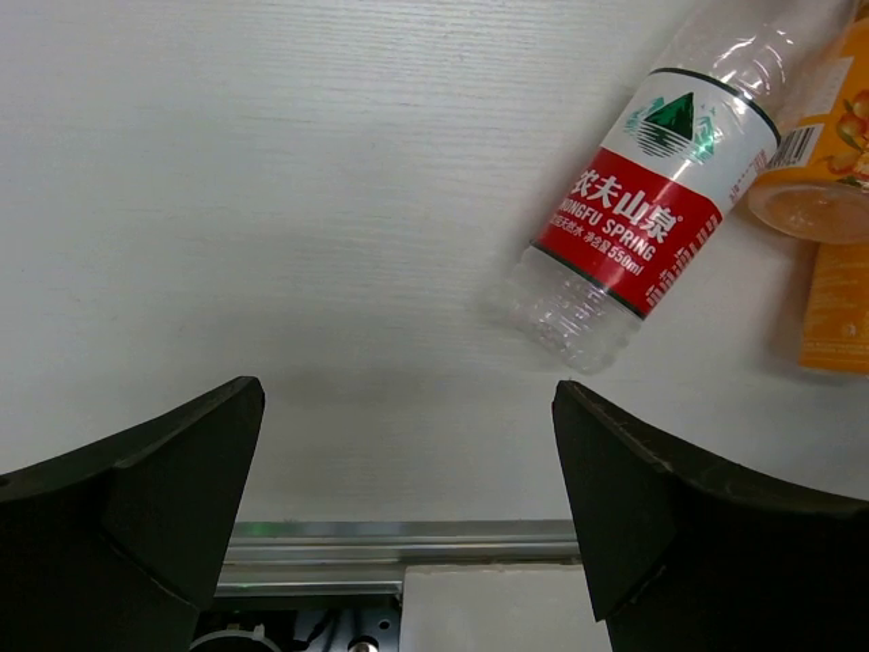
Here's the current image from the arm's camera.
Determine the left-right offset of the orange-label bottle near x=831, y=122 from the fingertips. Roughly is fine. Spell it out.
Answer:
Eighteen centimetres to the right.
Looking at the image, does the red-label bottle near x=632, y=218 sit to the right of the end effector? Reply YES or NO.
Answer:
YES.
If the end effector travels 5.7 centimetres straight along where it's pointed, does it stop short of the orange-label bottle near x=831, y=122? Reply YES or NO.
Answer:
YES.
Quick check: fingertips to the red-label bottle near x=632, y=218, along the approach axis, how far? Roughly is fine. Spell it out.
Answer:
Ten centimetres.
